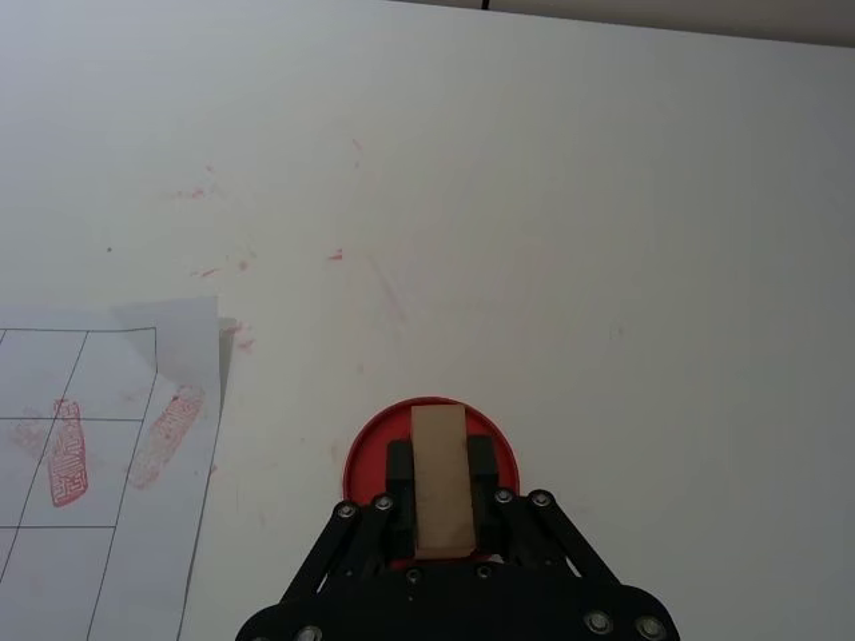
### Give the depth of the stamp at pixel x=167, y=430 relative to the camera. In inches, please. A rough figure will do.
8 in

